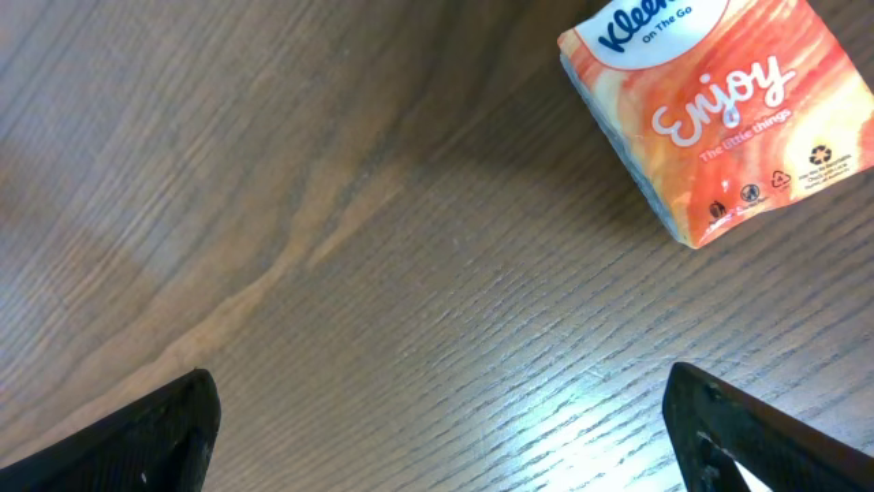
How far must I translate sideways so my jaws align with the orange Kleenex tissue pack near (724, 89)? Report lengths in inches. Right 2.9 inches
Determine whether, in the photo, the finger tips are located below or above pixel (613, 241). Below
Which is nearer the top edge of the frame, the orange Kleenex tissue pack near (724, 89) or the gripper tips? The orange Kleenex tissue pack near (724, 89)
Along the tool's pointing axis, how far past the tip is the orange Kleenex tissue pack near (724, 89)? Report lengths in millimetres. 45 millimetres
